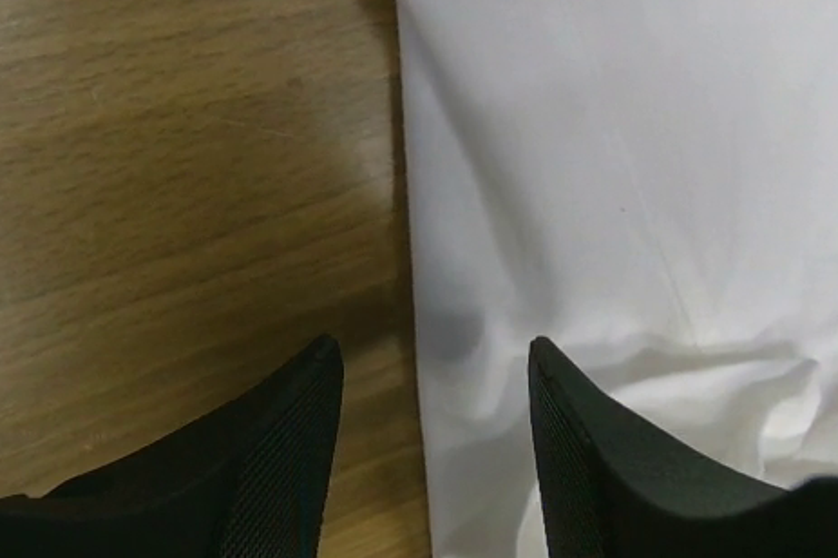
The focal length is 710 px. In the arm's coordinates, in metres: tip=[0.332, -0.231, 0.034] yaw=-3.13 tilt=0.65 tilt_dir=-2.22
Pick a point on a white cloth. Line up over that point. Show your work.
White cloth: pixel (719, 57)
Where the gripper would land: (402, 321)
Offset right in the image ≈ 0.076 m
Offset up in the image ≈ 0.057 m
Image right, in the arm's axes = (cos(yaw), sin(yaw)) = (cos(-3.13), sin(-3.13)) = (-1.000, -0.012)
Image up, in the arm's axes = (-sin(yaw), cos(yaw)) = (0.012, -1.000)
Move = offset right × image right + offset up × image up = 0.076 × (-1.000, -0.012) + 0.057 × (0.012, -1.000) = (-0.075, -0.058) m
New position = tip + move = (0.332, -0.231) + (-0.075, -0.058) = (0.257, -0.289) m
Distance to move = √((-0.075)² + (-0.058)²) = 0.095 m
Lined up to begin with (within 0.02 m)? 0.095 ≥ 0.02, so no
